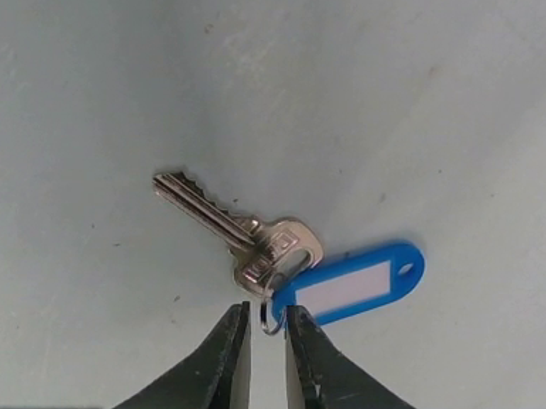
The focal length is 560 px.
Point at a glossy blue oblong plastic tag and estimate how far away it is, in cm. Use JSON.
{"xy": [358, 283], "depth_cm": 16.9}
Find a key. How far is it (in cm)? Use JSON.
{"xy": [273, 252], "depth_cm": 15.4}
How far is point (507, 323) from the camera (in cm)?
20.4
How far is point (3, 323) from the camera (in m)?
0.15
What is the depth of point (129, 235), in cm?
14.2
